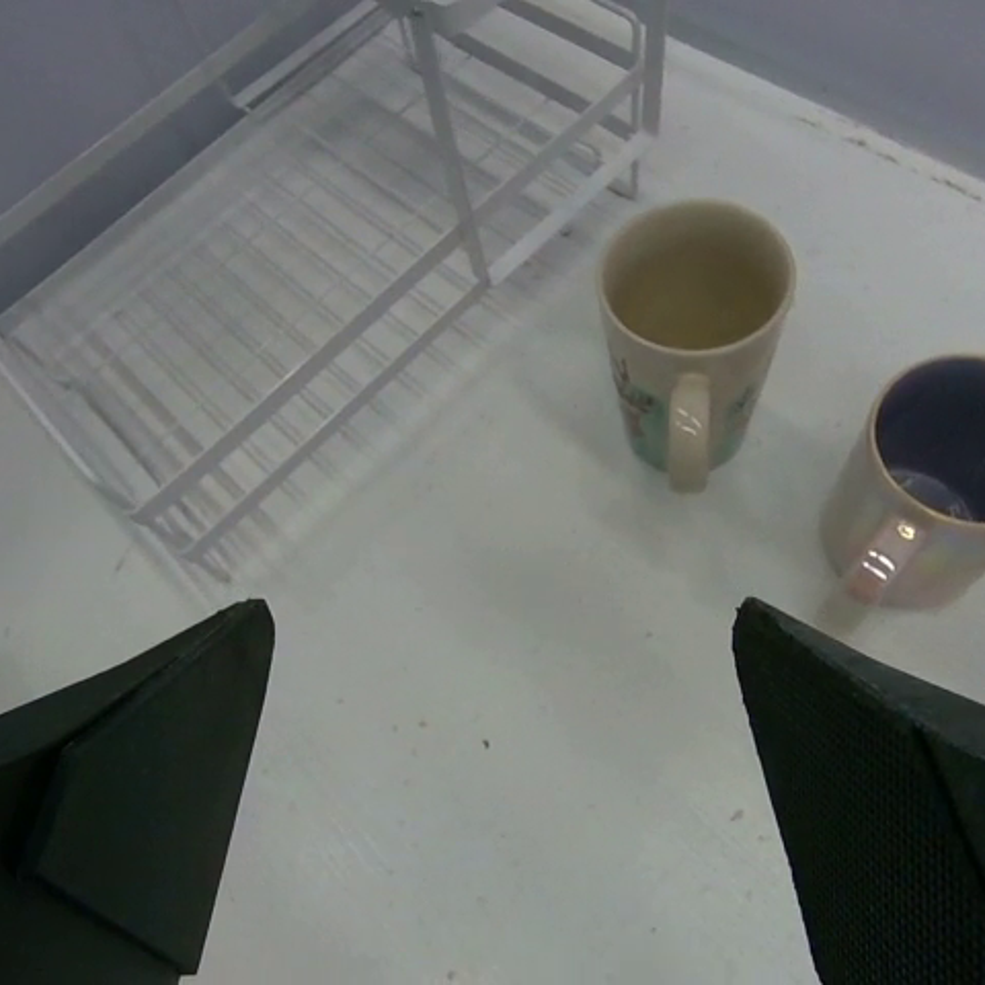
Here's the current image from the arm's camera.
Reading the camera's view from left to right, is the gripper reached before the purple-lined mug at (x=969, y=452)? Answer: yes
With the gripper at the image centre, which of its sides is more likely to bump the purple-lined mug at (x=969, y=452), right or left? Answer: right
